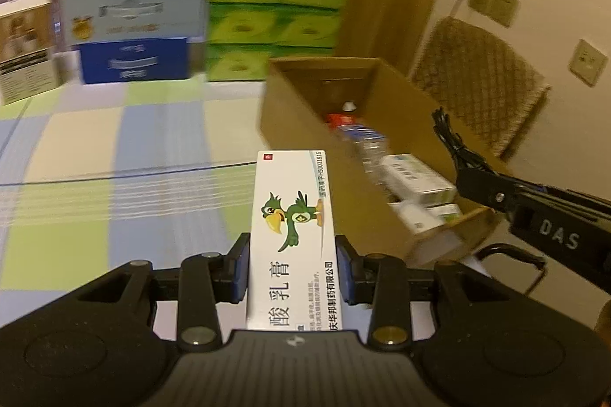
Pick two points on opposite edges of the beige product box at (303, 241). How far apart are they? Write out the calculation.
True size ≈ 3.7 cm
Opposite edges: (250, 241), (334, 241)
Size in the image = 334 - 250 = 84 px
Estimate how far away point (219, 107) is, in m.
0.571
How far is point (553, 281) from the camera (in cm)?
64.7
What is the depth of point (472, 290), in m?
0.079
